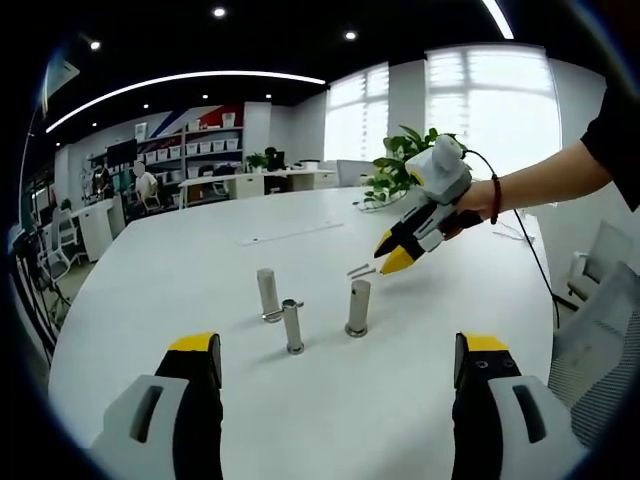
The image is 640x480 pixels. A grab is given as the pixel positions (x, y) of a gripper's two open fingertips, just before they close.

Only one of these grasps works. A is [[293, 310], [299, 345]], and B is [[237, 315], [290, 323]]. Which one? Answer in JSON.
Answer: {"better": "A", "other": "finger_hits_object"}

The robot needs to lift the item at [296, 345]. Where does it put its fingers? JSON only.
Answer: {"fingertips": [[271, 319], [317, 333]]}

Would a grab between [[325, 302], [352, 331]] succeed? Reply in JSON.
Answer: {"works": false, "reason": "misses"}

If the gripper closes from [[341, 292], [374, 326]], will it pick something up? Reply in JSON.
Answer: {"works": true}

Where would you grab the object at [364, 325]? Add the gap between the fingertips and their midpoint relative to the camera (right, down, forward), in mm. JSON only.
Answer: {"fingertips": [[338, 306], [376, 310]], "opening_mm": 41, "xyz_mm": [27, 69, 219]}

